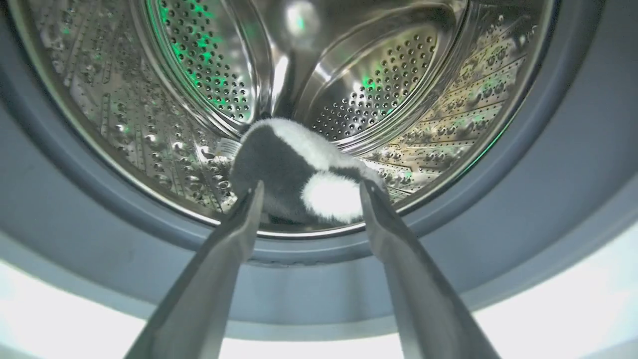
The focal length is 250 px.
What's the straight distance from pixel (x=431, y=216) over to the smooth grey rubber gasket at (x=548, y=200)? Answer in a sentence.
In the real scene, pixel (x=431, y=216) and the smooth grey rubber gasket at (x=548, y=200) are separated by 7.3 centimetres, point to point.
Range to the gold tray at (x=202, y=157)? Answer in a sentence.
The camera can't see the gold tray from here.
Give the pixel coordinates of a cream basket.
I can't spot any cream basket.
